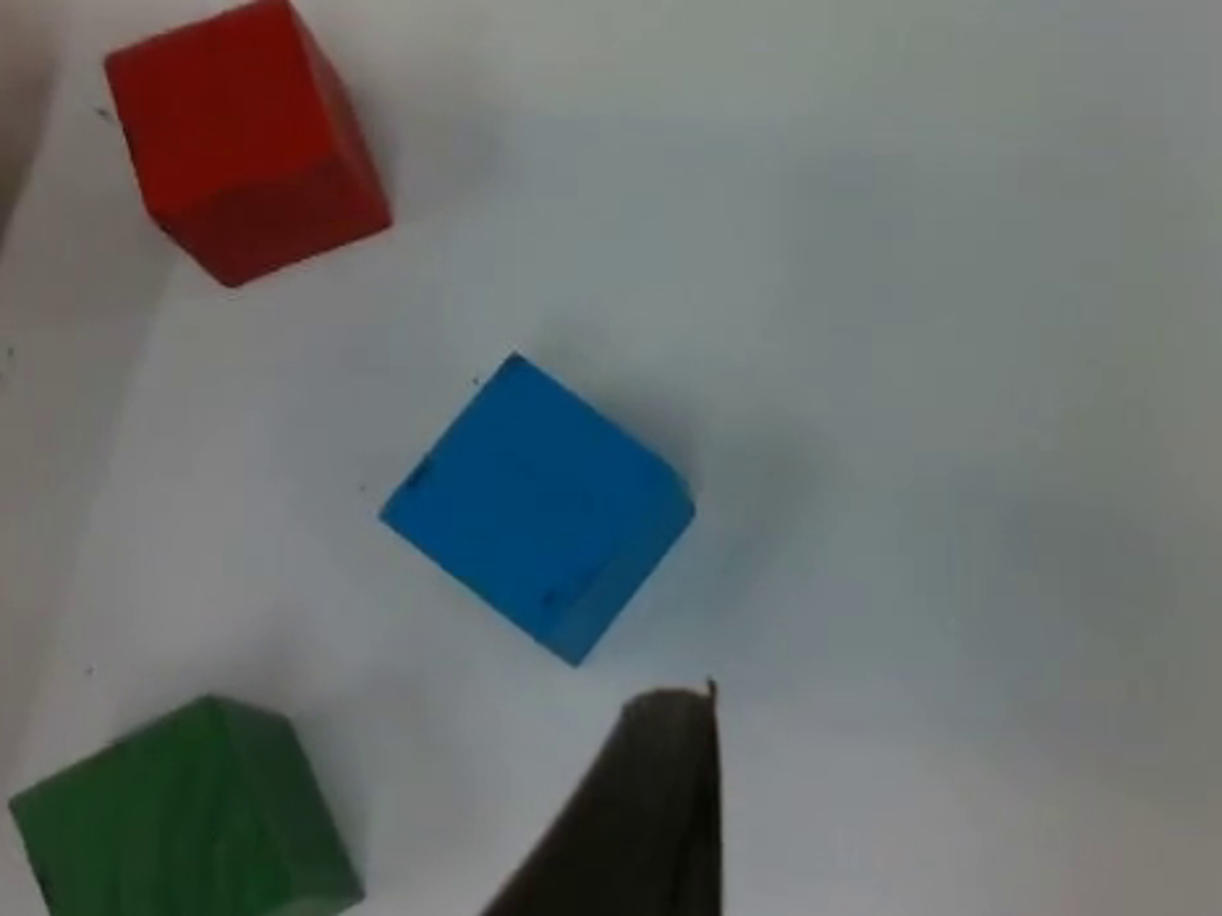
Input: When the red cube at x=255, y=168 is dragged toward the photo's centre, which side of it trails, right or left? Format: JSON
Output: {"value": "left"}
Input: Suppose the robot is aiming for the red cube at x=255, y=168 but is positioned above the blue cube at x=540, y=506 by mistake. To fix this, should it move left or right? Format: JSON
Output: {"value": "left"}
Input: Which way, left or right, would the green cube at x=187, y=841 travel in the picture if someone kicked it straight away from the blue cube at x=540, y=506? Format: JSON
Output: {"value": "left"}
